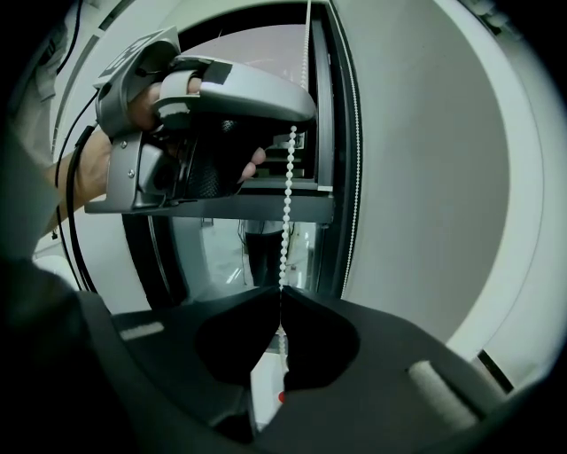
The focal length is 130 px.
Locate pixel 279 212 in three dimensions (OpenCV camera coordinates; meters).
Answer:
(-0.013, -0.028, 0.311)

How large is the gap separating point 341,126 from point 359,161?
9.2 cm

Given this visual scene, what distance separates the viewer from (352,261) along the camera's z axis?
26.7 cm

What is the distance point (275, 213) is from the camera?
0.313 meters

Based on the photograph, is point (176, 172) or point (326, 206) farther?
point (326, 206)

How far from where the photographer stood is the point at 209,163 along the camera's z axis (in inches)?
3.57

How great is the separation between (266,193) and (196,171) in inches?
8.48

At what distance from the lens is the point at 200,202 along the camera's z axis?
0.315m

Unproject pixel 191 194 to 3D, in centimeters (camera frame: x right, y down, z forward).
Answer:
(-7.5, -2.4, 9.4)

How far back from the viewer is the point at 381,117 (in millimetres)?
147

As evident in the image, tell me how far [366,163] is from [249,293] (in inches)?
10.65

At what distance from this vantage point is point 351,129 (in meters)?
0.213

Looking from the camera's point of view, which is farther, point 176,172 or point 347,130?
point 347,130

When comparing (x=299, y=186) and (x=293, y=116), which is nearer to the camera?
(x=293, y=116)

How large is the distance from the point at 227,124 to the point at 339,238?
262 mm

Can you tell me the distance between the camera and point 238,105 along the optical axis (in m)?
0.060

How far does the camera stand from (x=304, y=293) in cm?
8.8

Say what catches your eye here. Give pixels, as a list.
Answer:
- bead chain (286, 207)
